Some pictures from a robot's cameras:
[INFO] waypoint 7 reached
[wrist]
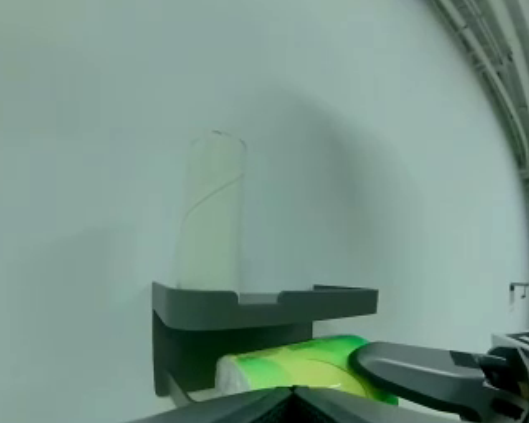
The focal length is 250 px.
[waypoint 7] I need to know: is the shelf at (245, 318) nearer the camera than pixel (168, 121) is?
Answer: Yes
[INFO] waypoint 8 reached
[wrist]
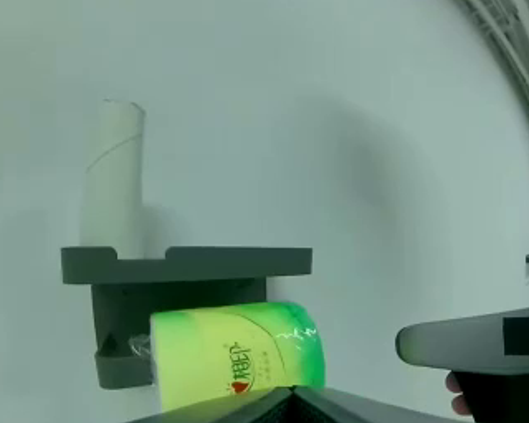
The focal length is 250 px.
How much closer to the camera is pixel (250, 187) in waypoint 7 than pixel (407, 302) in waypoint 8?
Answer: 107 millimeters
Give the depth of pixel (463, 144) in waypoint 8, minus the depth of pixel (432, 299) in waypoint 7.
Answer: 141 millimeters
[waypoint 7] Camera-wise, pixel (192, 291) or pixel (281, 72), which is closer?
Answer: Pixel (192, 291)
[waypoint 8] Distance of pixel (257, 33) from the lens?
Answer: Around 300 millimeters
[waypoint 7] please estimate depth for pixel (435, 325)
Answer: Around 402 millimeters
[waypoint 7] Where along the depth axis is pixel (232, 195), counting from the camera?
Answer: Around 152 millimeters
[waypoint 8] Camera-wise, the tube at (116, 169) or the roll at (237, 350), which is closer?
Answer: The roll
